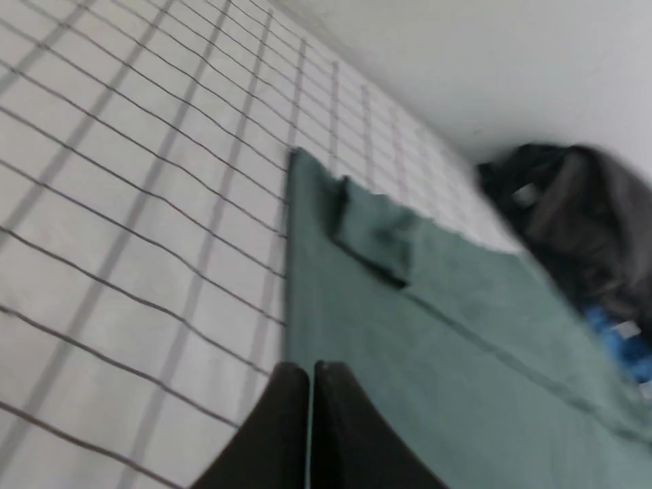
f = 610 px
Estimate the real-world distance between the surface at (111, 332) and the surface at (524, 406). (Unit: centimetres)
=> About 37.7 centimetres.
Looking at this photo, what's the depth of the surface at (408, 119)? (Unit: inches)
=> About 30.5 inches.
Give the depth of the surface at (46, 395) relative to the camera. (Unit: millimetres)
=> About 232 millimetres.
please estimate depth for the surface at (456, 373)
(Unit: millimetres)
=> About 467 millimetres.
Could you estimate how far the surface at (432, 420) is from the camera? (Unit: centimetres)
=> About 41.2 centimetres.
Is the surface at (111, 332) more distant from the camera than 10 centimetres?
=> Yes.
